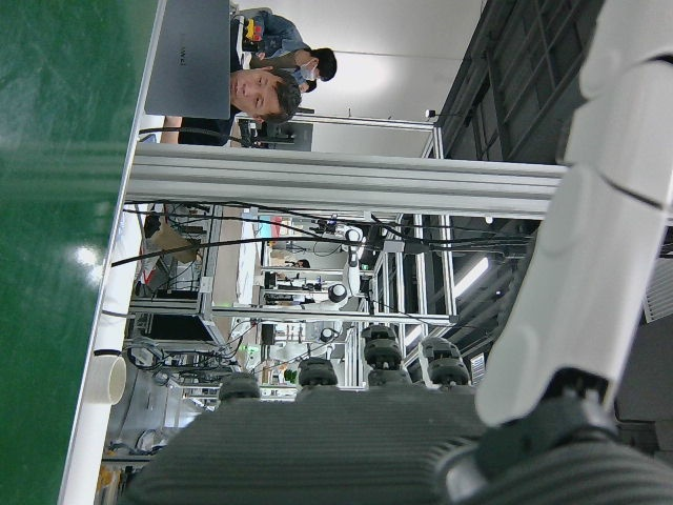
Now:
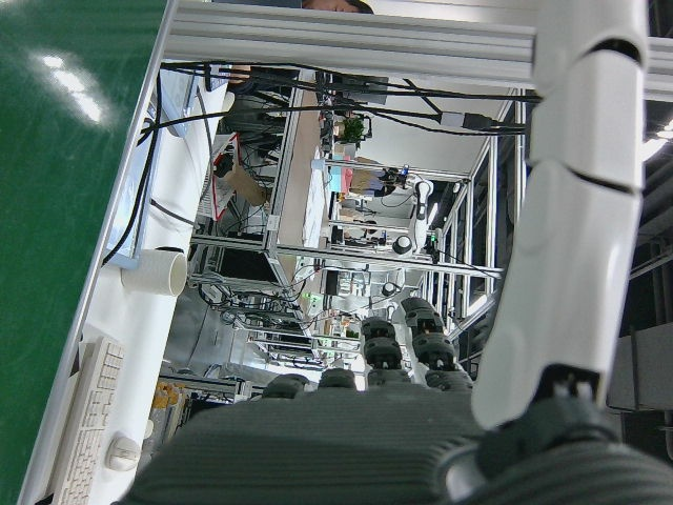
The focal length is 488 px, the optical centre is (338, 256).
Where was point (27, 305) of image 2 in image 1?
out of view
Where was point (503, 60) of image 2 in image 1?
[440, 194]
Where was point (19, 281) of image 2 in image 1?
out of view
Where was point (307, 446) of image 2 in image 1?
on the gripper
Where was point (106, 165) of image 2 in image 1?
[74, 387]
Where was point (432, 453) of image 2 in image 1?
on the gripper
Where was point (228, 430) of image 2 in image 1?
on the gripper
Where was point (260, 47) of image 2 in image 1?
[208, 189]
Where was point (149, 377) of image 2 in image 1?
[89, 486]
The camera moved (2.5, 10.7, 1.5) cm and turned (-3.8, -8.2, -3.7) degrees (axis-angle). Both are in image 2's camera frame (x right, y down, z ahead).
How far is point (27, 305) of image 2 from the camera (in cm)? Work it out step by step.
Match in image 1: out of view, so can't triangulate
Depth ≈ 24.8 cm
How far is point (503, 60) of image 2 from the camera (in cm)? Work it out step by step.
Match in image 1: (440, 194)
Lens distortion: small
Corrected for the turn = (440, 194) rotated by (3.8, 8.2, 3.7) degrees = (522, 167)
Shift in y = 167 - 60 = 107 px
Pixels from centre = 167 - 256 = -89 px
Depth = (focal length × move down - pixels from centre × move ahead) / shift = (488 × 10.7 - (-89) × 1.5) / 107 = (5221.6 - (-133.5)) / 107 = 5355.1 / 107 = 50.0 cm
